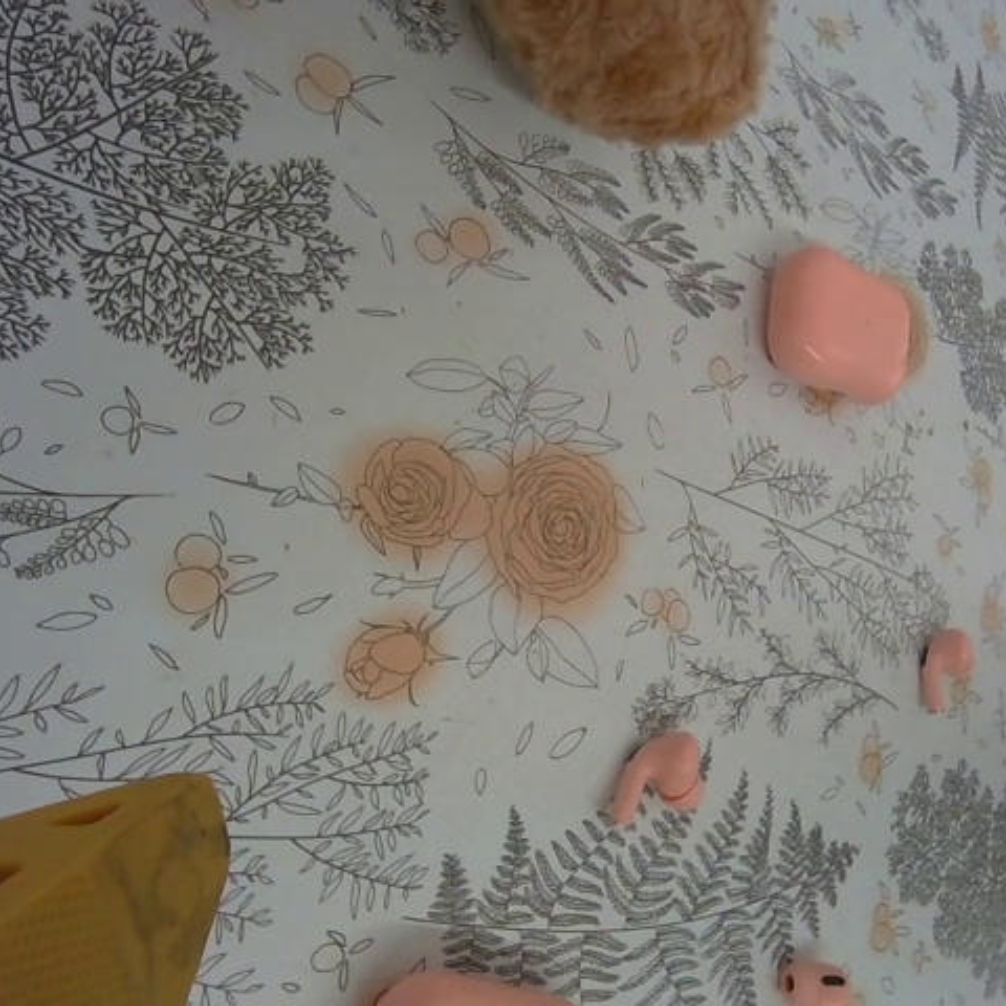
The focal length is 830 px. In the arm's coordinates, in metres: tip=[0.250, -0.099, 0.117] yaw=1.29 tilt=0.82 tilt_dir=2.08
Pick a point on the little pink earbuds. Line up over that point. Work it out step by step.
Little pink earbuds: pixel (663, 772)
Spot straight below the gripper: (323, 706)
Gap right in the image ~ 0.090 m
Gap up in the image ~ -0.025 m
Image right, in the arm's axes = (cos(yaw), sin(yaw)) = (cos(1.29), sin(1.29)) = (0.277, 0.961)
Image up, in the arm's axes = (-sin(yaw), cos(yaw)) = (-0.961, 0.277)
Move = gap right * image right + gap up * image up = 0.090 * (0.277, 0.961) + (-0.025) * (-0.961, 0.277) = (0.049, 0.080) m
Target = tip + move = (0.250, -0.099) + (0.049, 0.080) = (0.299, -0.019) m
Length of the move = sqrt(0.049**2 + 0.080**2) = 0.094 m
Lined up to begin with (within 0.02 m)? 0.094 >= 0.02, so no
